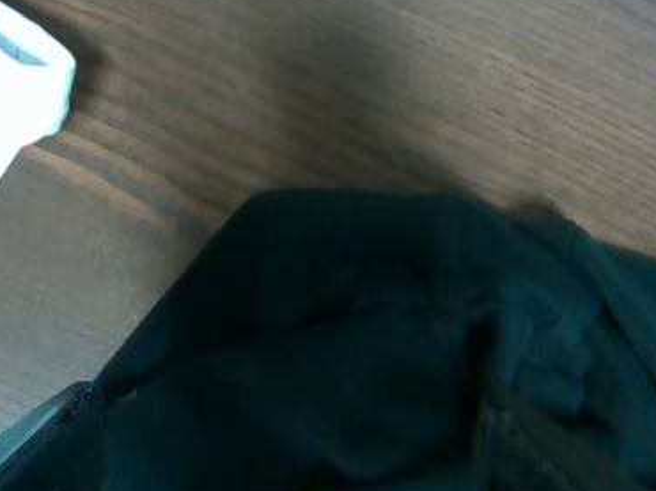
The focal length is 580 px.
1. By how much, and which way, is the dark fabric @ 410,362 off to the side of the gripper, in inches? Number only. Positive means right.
+1.9
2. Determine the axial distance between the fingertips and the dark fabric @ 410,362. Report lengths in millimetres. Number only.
98
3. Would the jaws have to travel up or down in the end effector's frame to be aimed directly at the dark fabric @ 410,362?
down
